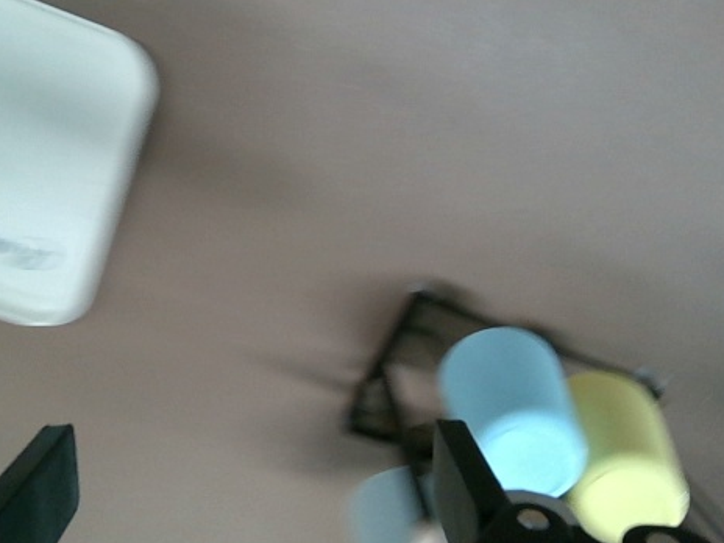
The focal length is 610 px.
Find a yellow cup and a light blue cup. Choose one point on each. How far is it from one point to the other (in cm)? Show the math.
Yellow cup: at (632, 486), depth ~ 33.8 cm
Light blue cup: at (501, 378), depth ~ 34.6 cm
Difference in the image plane ~ 9.3 cm
Depth difference = 34.6 - 33.8 = 0.8 cm
Total distance = sqrt(difference in the image plane**2 + depth difference**2) = sqrt(9.3**2 + 0.8**2) = 9.3 cm
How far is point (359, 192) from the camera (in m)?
0.43
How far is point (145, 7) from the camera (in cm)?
38.0
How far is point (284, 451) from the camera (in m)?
0.50
